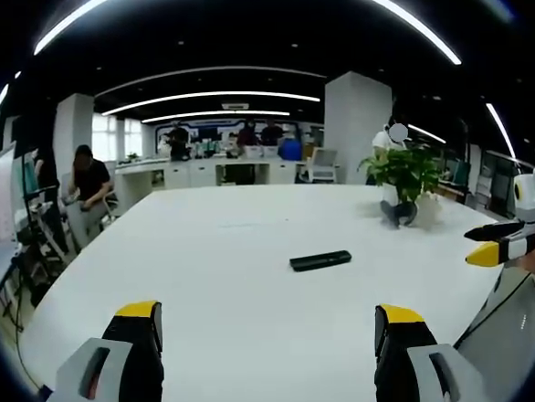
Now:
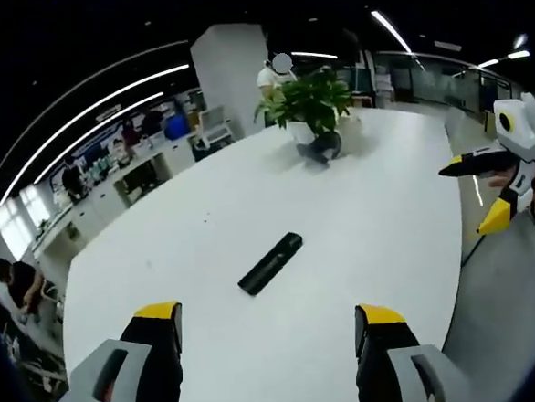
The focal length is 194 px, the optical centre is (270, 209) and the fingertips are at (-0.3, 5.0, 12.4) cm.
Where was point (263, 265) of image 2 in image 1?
[314, 258]
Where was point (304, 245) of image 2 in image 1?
[350, 262]
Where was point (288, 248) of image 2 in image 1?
[338, 259]
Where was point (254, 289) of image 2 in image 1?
[301, 268]
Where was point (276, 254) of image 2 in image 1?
[327, 257]
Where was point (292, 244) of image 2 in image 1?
[342, 258]
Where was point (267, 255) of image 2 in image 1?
[320, 255]
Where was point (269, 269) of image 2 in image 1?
[318, 263]
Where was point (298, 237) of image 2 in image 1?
[349, 256]
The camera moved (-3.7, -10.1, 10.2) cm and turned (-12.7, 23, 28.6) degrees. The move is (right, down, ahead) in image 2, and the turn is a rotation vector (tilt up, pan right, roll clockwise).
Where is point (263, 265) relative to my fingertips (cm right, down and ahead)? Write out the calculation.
Match in image 1: (314, 258)
Lens distortion: small
Without the rotation = (314, 258) rotated by (12.7, -23, -28.6) degrees = (245, 208)
Disparity in y = 208 − 265 = -57 px
Pixels from centre = 208 − 209 = -1 px
Depth = (focal length × move down − pixels from centre × move ahead) / disparity = (194 × (-10.1) − (-1) × 10.2) / (-57) = (-1959.4 − (-10.2)) / (-57) = -1949.2 / (-57) = 34.2 cm
Right of the camera ≈ -1.4 cm
Down from the camera ≈ 10.2 cm
From the fingertips = (right, down, depth) − fingertips = (-1.4, 10.2, 34.2) − (-0.3, 5.0, 12.4) = (-1.1, 5.2, 21.8) cm
Between the fingers? no
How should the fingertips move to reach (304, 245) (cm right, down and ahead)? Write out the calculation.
Match in image 1: (350, 262)
Lens distortion: small
Without the rotation = (350, 262) rotated by (12.7, -23, -28.6) degrees = (274, 195)
Disparity in y = 195 − 245 = -50 px
Pixels from centre = 195 − 209 = -14 px
Depth = (focal length × move down − pixels from centre × move ahead) / disparity = (194 × (-10.1) − (-14) × 10.2) / (-50) = (-1959.4 − (-142.8)) / (-50) = -1816.6 / (-50) = 36.3 cm
Right of the camera ≈ 6.5 cm
Down from the camera ≈ 6.9 cm
From the fingertips = (right, down, depth) − fingertips = (6.5, 6.9, 36.3) − (-0.3, 5.0, 12.4) = (6.8, 1.9, 23.9) cm
Between the fingers? no
